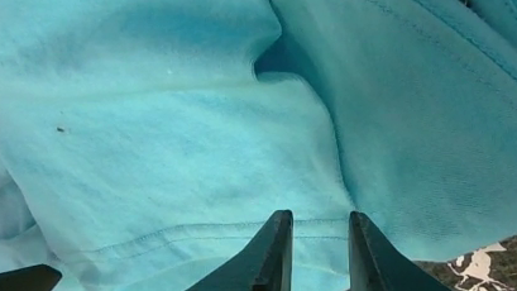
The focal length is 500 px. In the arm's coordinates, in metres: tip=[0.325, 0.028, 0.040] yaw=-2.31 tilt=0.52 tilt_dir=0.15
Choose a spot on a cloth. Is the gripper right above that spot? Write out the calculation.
Cloth: pixel (175, 46)
Where the gripper would land: (339, 195)
Error right in the image ≈ -0.044 m
Error up in the image ≈ 0.049 m
Image right, in the arm's axes = (cos(yaw), sin(yaw)) = (cos(-2.31), sin(-2.31)) = (-0.674, -0.739)
Image up, in the arm's axes = (-sin(yaw), cos(yaw)) = (0.739, -0.674)
Move = error right × image right + error up × image up = -0.044 × (-0.674, -0.739) + 0.049 × (0.739, -0.674) = (0.066, -0.001) m
New position = tip + move = (0.325, 0.028) + (0.066, -0.001) = (0.391, 0.027) m
Length of the move = √(0.066² + (-0.001)²) = 0.066 m
Lined up (within 0.02 m)? 0.066 ≥ 0.02, so no
